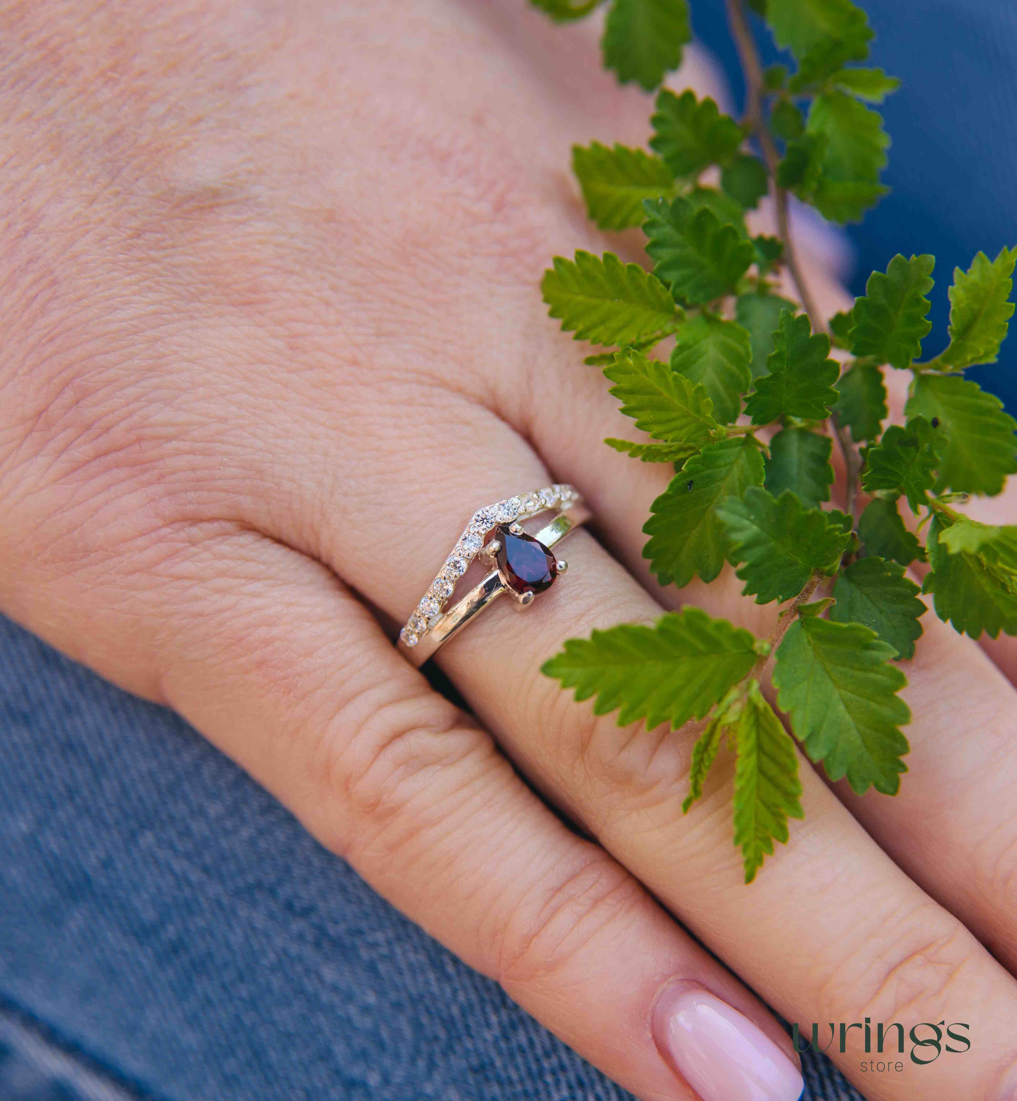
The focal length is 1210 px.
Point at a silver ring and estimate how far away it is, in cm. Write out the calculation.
Pixel: (504, 563)
Opposite edges: (400, 651), (576, 492)
Span in the image = √((576 − 400)² + (651 − 492)²) = 237 px
Physical span ≈ 2.0 cm
Distance from the camera = focal length × physical span / span in the image = 1210 × 2.0 / 237 = 10.2 cm
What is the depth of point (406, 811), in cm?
10.6
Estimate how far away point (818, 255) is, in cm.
14.0
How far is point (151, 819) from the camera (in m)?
0.123
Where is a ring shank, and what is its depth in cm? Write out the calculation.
Pixel: (489, 590)
Opposite edges: (408, 659), (584, 504)
Span in the image = √((584 − 408)² + (659 − 504)²) = 235 px
Physical span ≈ 2.0 cm
Distance from the camera = focal length × physical span / span in the image = 1210 × 2.0 / 235 = 10.3 cm
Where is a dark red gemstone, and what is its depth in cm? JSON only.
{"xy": [523, 560], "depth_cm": 10.1}
